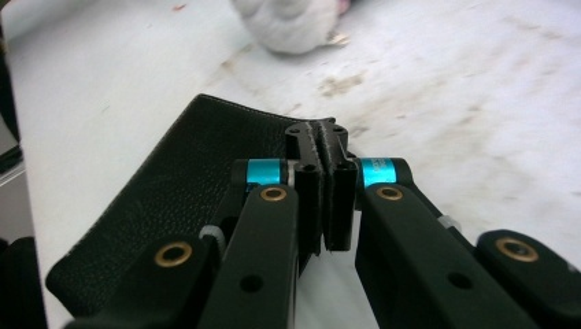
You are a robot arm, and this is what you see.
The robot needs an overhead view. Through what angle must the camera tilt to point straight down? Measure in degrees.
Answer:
~33°
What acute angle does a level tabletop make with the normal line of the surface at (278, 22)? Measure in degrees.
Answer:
~10°
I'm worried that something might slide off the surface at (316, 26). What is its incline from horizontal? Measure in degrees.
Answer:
~87°
